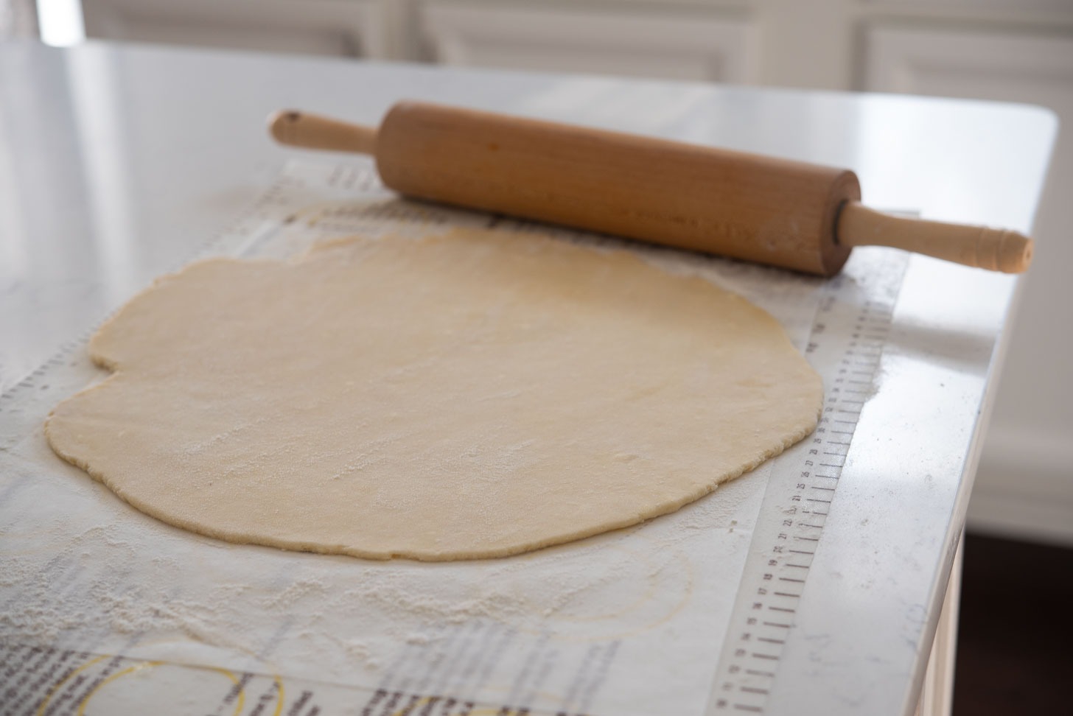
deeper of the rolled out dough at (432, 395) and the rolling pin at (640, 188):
The rolling pin
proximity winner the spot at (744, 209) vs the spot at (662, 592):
The spot at (662, 592)
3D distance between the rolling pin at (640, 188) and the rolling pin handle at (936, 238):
165 millimetres
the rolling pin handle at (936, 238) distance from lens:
882 millimetres
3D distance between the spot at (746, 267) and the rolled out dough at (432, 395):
222 millimetres
